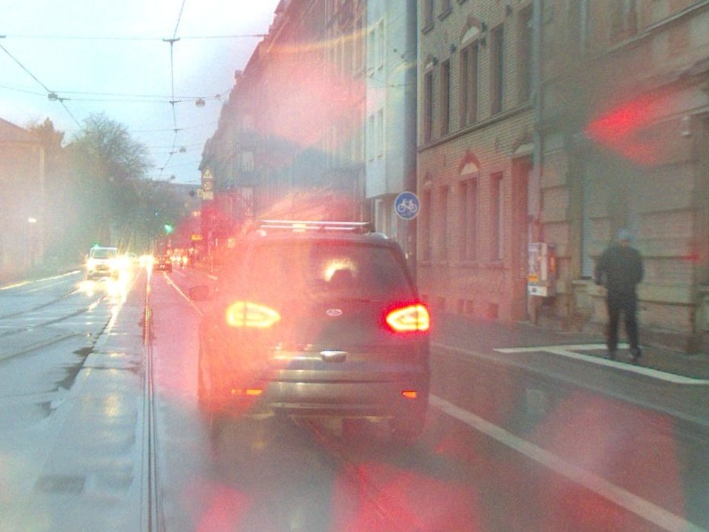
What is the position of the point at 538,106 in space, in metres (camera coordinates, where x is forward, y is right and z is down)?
(26.74, 3.82, -3.18)

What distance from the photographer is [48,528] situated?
706 cm

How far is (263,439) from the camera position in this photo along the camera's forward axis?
31.2 feet

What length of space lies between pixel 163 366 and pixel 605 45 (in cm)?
1588

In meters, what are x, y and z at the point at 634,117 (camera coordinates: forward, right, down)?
(21.86, 4.70, -2.39)

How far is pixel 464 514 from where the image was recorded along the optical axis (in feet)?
31.8

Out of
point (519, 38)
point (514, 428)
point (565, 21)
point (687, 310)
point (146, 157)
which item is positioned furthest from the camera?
point (146, 157)

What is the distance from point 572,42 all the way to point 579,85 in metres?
0.91

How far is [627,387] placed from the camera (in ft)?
48.7

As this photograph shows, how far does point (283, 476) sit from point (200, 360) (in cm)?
104

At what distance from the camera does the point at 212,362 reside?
953 cm

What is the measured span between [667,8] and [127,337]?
13.5 m

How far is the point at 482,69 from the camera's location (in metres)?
28.6

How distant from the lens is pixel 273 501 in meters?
9.47

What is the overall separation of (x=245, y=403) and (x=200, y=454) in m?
0.51

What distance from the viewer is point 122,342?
9409 millimetres

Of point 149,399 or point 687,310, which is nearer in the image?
point 149,399

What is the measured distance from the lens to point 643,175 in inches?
877

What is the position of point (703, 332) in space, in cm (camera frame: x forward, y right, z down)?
(1894, 506, 92)

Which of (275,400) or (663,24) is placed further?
(663,24)

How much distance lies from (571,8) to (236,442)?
1748cm

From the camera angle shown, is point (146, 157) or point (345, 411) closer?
point (345, 411)

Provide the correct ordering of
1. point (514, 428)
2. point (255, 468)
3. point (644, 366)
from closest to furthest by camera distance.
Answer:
point (255, 468) → point (514, 428) → point (644, 366)
